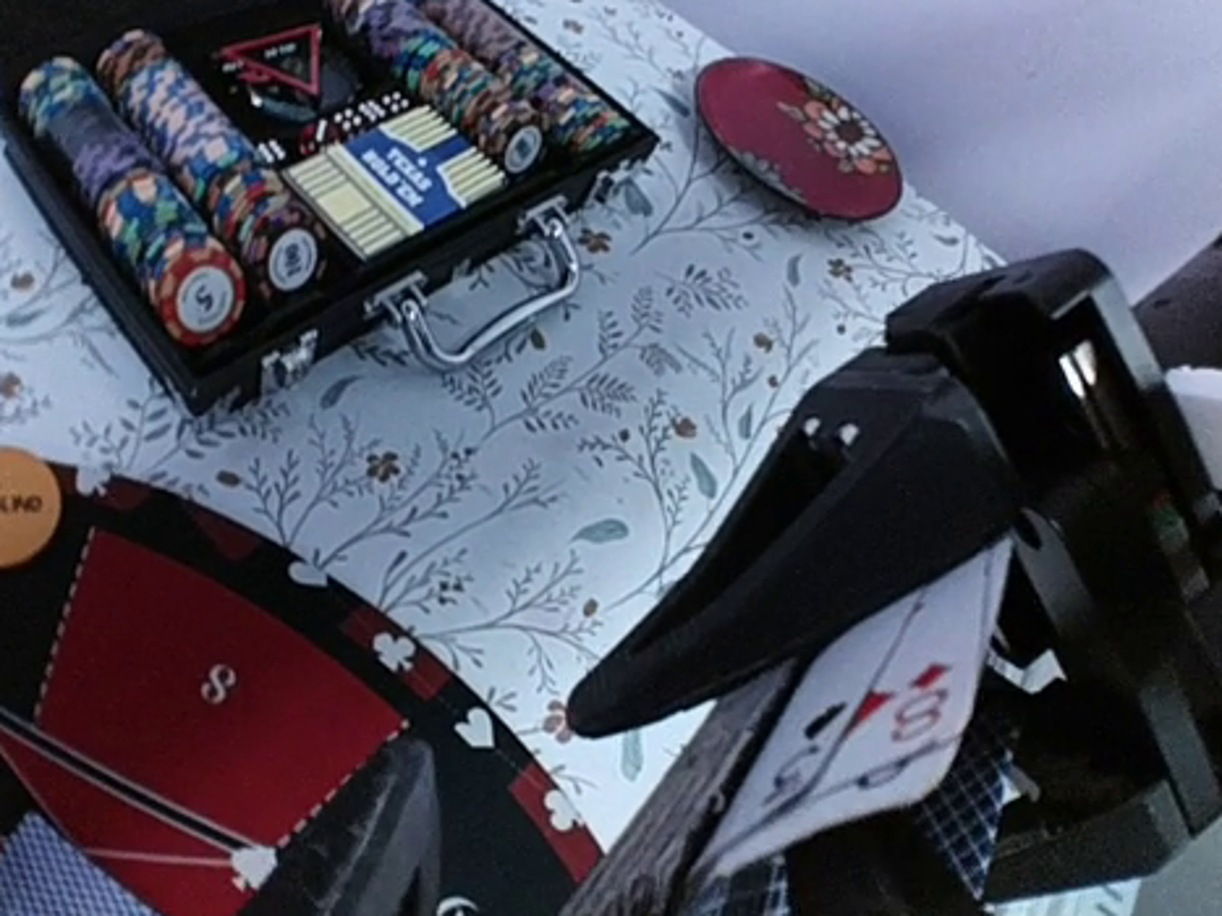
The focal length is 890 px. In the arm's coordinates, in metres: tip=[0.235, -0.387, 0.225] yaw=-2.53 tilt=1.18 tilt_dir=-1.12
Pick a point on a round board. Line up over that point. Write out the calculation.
Round board: at (142, 684)
Where the gripper would land: (371, 888)
Offset right in the picture ≈ -0.087 m
Offset up in the picture ≈ 0.055 m
Picture right, in the arm's axes = (cos(yaw), sin(yaw)) = (cos(-2.53), sin(-2.53)) = (-0.819, -0.574)
Picture up, in the arm's axes = (-sin(yaw), cos(yaw)) = (0.574, -0.819)
Move = offset right × picture right + offset up × picture up = -0.087 × (-0.819, -0.574) + 0.055 × (0.574, -0.819) = (0.103, 0.005) m
Goal = tip + move = (0.235, -0.387) + (0.103, 0.005) = (0.338, -0.382) m
Distance to move = √(0.103² + 0.005²) = 0.103 m
Already lined up (within 0.02 m)? 0.103 ≥ 0.02, so no
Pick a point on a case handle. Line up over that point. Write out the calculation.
Case handle: at (404, 302)
Where the gripper would land: (371, 888)
Offset right in the picture ≈ -0.021 m, ignoring height (the point only appears right of the landing spot because of the viewpoint)
Offset up in the picture ≈ 0.228 m
Picture right, in the arm's axes = (cos(yaw), sin(yaw)) = (cos(-2.53), sin(-2.53)) = (-0.819, -0.574)
Picture up, in the arm's axes = (-sin(yaw), cos(yaw)) = (0.574, -0.819)
Move = offset right × picture right + offset up × picture up = -0.021 × (-0.819, -0.574) + 0.228 × (0.574, -0.819) = (0.148, -0.175) m
Goal = tip + move = (0.235, -0.387) + (0.148, -0.175) = (0.383, -0.562) m
Distance to move = √(0.148² + (-0.175)²) = 0.229 m
Already lined up (within 0.02 m)? 0.229 ≥ 0.02, so no
